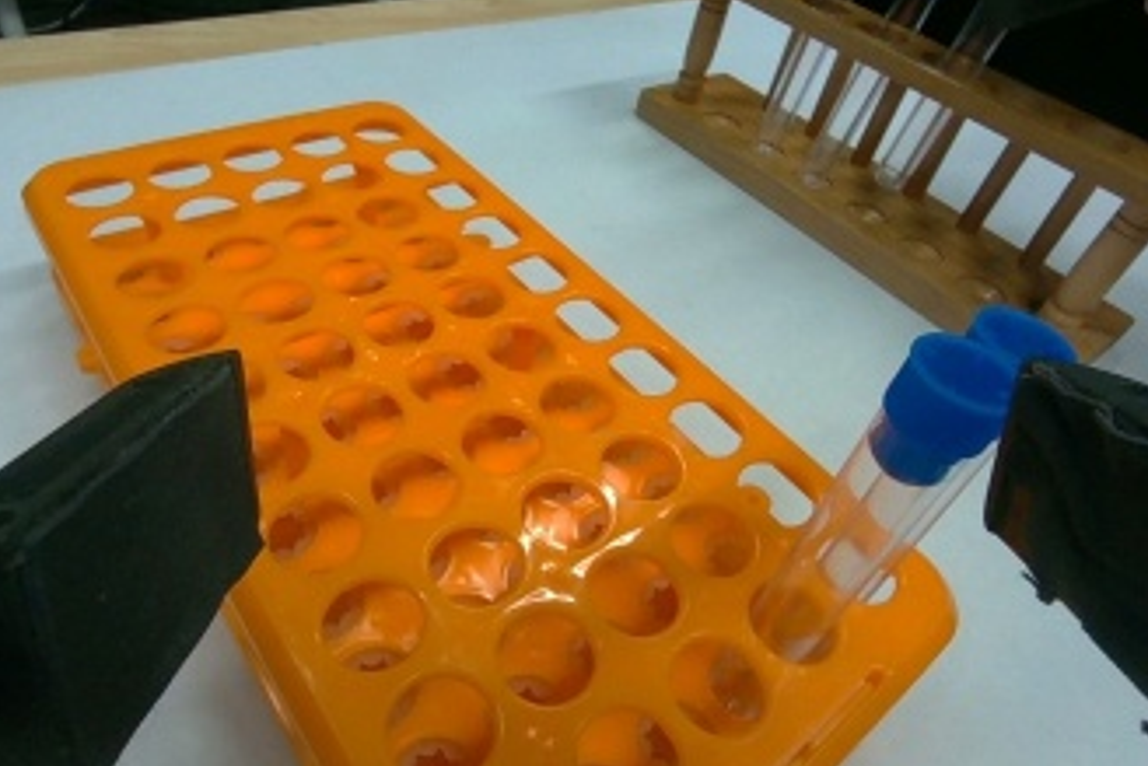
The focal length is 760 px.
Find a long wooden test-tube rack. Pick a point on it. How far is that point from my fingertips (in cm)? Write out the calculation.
Where the fingertips would meet: pixel (613, 405), depth ≈ 11.4 cm
Long wooden test-tube rack: pixel (918, 243), depth ≈ 33.3 cm
Ahead = object depth − fingertip depth = 33.3 − 11.4 = 21.9 cm
Right of the fingertips ≈ 15.3 cm
Down from the fingertips ≈ -5.7 cm
Total distance = √(ahead² + right² + down²) = √(21.9² + 15.3² + (-5.7)²) = 27.3 cm
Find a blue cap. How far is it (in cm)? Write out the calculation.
Position in the image: (950, 389)
Edge pixels: (908, 480), (977, 342)
Size in the image = √((977 − 908)² + (480 − 342)²) = 154 px
Actual size ≈ 2.3 cm
Depth = focal length × actual size ÷ size in the image = 760 × 2.3 ÷ 154 = 11.4 cm
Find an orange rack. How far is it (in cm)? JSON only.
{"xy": [519, 473], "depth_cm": 16.6}
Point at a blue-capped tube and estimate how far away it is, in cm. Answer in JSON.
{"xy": [922, 449], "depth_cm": 10.9}
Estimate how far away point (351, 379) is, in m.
0.178
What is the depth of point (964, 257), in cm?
33.0
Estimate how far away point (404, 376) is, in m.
0.181
